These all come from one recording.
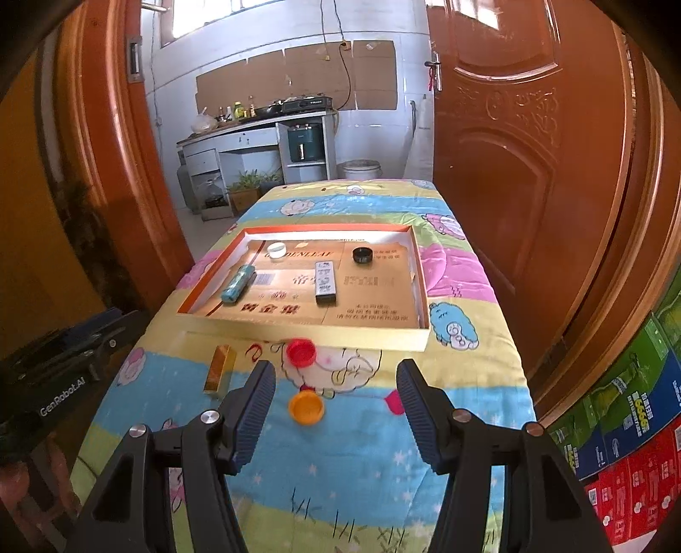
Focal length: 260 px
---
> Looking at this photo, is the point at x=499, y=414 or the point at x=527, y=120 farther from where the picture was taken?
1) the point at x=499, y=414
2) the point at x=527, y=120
2)
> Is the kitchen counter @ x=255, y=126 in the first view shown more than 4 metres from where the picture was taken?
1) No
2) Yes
1)
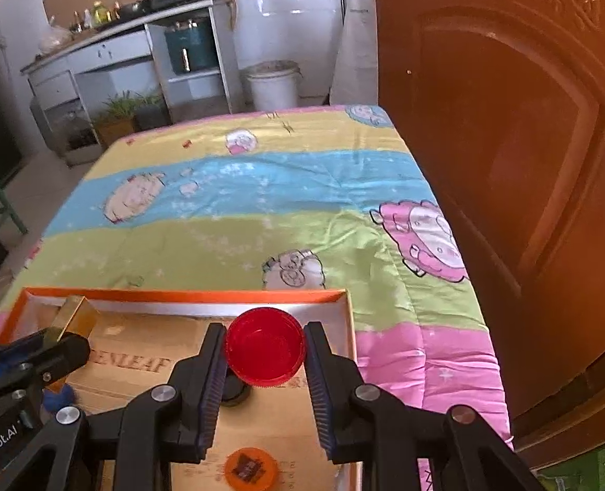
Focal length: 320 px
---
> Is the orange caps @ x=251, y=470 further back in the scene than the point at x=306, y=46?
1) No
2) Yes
1)
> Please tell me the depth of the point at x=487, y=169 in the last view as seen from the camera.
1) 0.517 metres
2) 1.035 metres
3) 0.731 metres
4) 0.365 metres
1)
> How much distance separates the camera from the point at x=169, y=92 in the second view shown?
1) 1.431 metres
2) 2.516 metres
1)
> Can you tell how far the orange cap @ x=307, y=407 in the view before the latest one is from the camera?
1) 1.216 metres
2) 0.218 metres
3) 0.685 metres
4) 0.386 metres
2)
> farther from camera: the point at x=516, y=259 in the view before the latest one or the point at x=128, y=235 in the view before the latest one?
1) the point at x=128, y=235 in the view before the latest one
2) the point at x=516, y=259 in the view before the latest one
2)
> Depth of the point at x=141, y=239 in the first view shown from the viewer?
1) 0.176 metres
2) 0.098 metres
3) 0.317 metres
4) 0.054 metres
3)
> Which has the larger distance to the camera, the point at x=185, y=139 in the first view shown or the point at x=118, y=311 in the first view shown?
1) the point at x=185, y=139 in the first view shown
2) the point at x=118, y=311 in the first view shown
1)
